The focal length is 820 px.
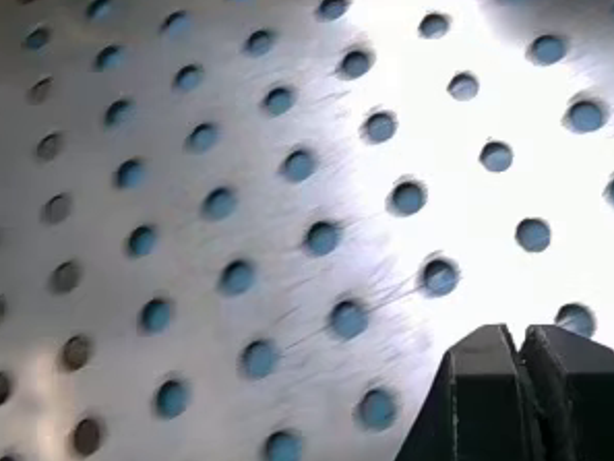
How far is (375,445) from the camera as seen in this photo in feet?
0.460

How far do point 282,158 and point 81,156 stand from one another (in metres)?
0.048

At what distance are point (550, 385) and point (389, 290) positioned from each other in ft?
0.277

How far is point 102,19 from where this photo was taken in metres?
0.198

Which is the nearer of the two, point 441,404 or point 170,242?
point 441,404

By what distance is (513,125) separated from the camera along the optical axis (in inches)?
5.84

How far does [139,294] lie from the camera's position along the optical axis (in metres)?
0.153

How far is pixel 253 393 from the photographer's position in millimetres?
156

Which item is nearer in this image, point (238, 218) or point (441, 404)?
point (441, 404)

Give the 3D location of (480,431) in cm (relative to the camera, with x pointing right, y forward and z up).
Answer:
(1.4, 6.5, -1.6)

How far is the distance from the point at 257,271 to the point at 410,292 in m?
0.029

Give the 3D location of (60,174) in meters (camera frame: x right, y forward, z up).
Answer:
(-0.050, 0.178, 0.011)

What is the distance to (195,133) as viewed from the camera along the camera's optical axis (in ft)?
0.551

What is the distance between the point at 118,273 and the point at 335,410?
4.7 centimetres

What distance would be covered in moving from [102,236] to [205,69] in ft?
0.135

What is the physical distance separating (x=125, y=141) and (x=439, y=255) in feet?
0.227

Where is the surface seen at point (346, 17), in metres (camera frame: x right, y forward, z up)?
(0.008, 0.167, 0.043)

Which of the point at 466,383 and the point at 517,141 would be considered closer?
the point at 466,383

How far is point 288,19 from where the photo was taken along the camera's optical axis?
0.570 feet

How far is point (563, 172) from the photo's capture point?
0.150 meters

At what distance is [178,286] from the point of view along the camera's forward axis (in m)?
0.150
